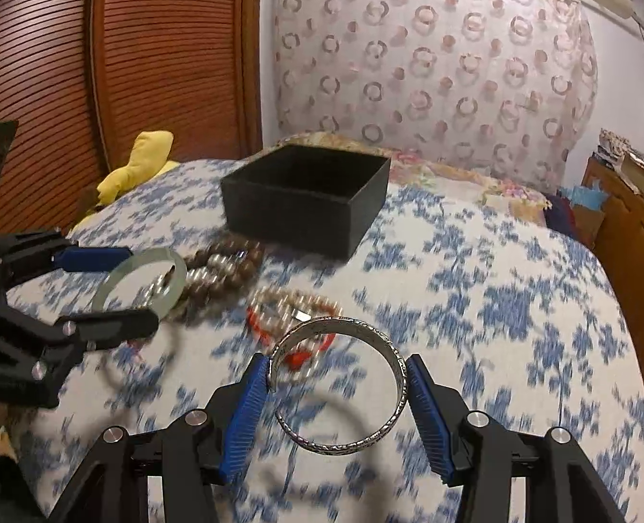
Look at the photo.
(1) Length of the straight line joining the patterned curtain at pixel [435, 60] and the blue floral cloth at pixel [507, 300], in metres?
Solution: 1.978 m
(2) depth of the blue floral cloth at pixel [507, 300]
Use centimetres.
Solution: 20.9 cm
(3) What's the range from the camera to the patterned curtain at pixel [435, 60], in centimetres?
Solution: 151.4 cm
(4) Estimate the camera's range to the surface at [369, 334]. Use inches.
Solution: 5.0 in
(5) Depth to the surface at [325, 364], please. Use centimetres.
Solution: 17.0 cm
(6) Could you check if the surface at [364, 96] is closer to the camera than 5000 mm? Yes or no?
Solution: yes
